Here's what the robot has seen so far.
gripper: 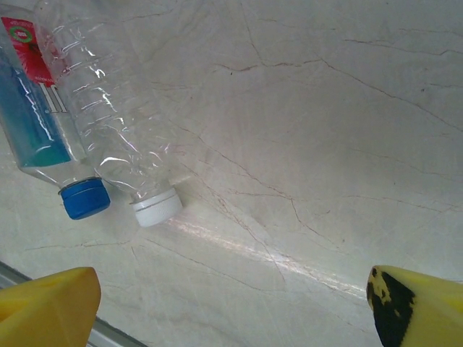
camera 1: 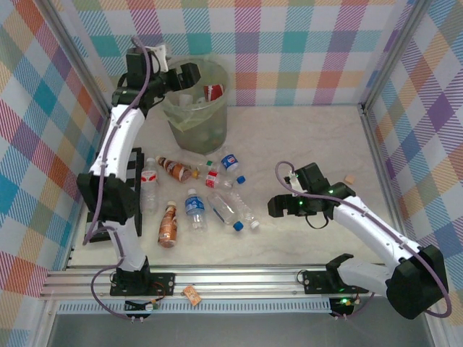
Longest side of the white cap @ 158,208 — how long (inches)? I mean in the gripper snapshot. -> 1.2
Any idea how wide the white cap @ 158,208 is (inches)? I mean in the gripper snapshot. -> 0.7
